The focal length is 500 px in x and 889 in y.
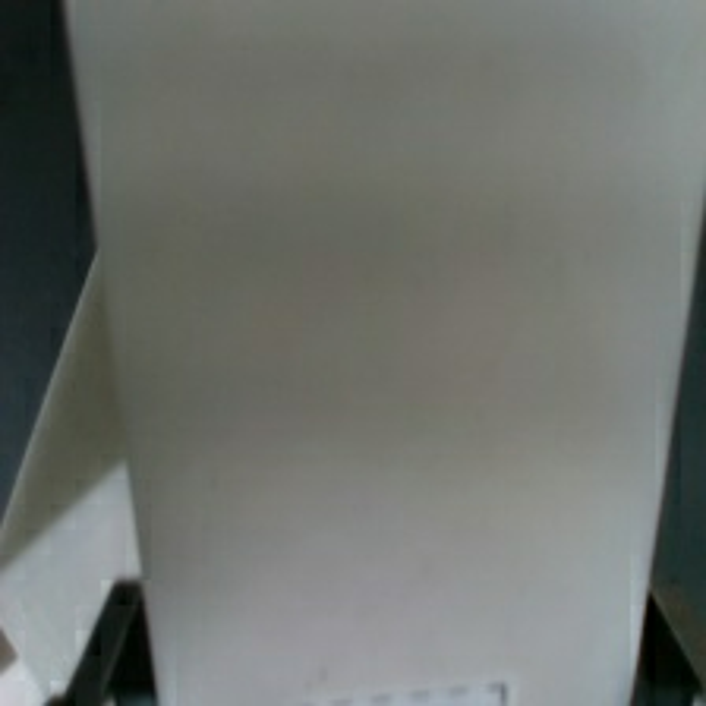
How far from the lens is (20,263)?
0.198 m

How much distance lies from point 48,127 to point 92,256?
3.1 cm

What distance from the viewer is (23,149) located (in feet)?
0.619

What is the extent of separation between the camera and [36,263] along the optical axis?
7.83 inches

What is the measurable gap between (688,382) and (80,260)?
331 millimetres

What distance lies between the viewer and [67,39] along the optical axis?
0.605ft

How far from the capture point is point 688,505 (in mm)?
331

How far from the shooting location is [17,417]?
210mm

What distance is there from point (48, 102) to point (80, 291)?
4.3 cm

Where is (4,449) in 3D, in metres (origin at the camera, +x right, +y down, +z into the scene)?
(-0.150, 0.024, 0.212)

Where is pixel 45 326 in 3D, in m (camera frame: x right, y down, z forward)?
(-0.128, -0.005, 0.205)

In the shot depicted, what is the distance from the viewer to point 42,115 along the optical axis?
188 millimetres

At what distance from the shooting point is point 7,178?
7.47 inches

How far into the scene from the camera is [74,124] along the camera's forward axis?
191 millimetres

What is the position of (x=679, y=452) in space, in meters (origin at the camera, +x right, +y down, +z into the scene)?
(0.204, 0.037, 0.316)
